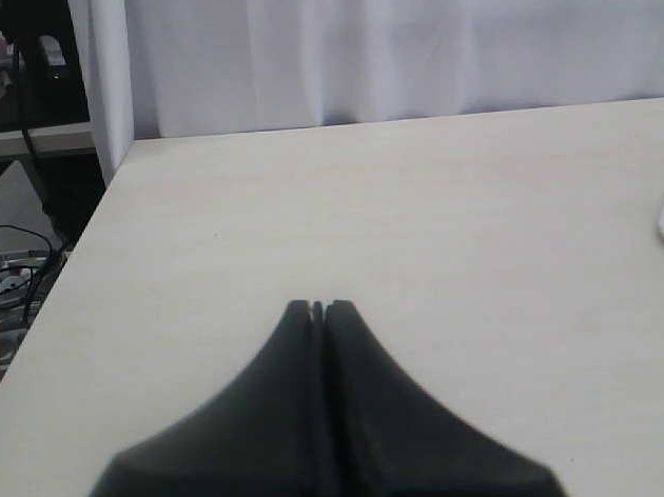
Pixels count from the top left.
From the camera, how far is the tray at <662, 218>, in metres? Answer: 0.442m
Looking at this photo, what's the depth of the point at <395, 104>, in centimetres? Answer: 65.4cm
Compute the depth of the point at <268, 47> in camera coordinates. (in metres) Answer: 0.604m
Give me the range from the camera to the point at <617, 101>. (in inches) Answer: 25.9in
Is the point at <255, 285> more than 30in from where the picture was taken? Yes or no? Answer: No
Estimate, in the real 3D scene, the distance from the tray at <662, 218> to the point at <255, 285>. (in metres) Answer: 0.345m
